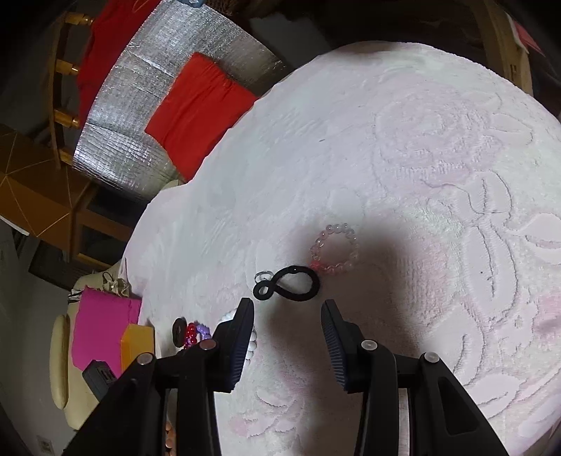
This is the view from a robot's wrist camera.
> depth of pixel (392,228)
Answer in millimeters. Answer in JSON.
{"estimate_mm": 142}
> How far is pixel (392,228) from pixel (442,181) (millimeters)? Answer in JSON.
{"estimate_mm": 55}
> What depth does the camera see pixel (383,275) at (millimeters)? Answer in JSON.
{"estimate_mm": 136}
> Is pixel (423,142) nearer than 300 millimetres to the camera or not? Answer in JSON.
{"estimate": true}
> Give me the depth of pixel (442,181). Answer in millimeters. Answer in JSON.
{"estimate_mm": 121}
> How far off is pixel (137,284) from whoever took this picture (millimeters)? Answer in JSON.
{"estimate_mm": 682}
